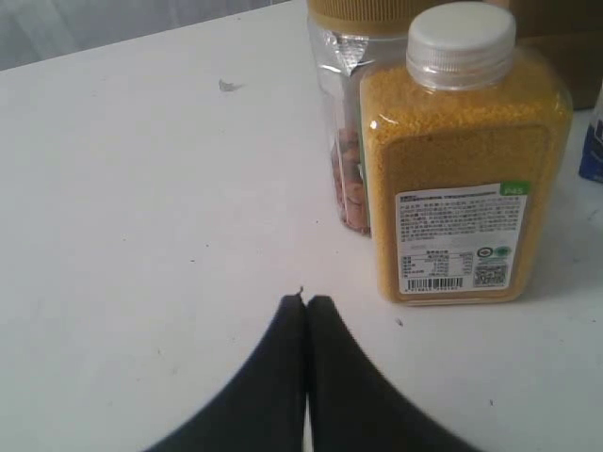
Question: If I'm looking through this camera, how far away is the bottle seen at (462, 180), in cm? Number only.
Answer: 20.0

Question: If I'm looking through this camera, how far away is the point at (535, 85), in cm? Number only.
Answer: 18.2

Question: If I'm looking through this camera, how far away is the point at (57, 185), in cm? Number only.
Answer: 42.2

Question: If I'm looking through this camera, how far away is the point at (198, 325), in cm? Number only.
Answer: 28.4

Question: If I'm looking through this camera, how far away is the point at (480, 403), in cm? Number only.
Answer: 22.5

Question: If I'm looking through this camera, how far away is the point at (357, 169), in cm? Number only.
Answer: 27.7

